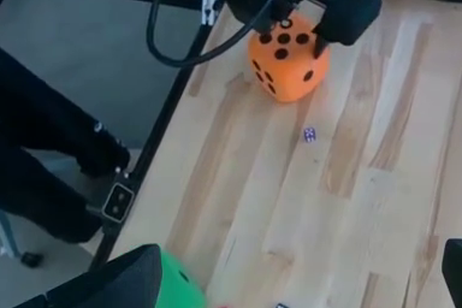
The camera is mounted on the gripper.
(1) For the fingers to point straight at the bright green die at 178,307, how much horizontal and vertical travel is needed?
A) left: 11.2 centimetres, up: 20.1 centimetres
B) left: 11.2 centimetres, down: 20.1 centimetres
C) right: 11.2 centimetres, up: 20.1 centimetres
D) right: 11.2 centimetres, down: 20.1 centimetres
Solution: B
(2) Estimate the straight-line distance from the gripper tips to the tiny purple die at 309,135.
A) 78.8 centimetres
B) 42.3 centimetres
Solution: B
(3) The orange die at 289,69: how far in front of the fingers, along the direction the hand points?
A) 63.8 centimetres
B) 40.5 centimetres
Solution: B
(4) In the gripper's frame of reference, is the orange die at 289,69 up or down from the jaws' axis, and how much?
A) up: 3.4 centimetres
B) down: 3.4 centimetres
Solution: A
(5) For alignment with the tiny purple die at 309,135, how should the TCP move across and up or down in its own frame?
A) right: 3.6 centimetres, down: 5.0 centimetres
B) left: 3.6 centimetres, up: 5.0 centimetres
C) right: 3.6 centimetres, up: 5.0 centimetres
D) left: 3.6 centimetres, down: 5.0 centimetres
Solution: A
